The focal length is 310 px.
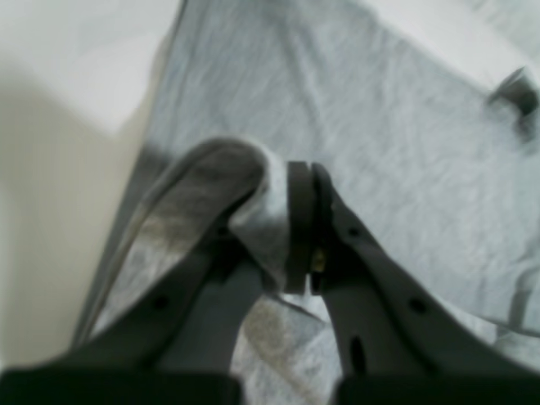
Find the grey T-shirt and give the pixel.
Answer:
[261, 197]

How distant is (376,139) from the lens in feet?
0.89

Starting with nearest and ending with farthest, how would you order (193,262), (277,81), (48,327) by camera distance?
1. (193,262)
2. (48,327)
3. (277,81)

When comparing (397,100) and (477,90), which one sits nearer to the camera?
(397,100)

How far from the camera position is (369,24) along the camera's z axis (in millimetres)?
318

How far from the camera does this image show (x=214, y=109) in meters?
0.21

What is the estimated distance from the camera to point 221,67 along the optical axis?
22.7 cm

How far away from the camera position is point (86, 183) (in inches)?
6.70

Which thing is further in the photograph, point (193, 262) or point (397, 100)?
point (397, 100)

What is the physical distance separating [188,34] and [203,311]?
0.711ft

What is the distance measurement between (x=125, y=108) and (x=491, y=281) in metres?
0.34

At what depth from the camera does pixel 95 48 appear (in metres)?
0.20

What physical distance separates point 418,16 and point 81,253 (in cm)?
43.7

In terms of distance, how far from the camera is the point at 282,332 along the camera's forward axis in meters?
0.19

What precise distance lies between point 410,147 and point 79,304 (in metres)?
0.28

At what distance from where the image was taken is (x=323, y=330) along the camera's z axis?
195 millimetres

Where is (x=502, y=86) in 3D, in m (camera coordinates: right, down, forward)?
(0.326, -0.162, 0.406)

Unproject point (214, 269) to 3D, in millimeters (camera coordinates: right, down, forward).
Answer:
(-14, 16, 76)
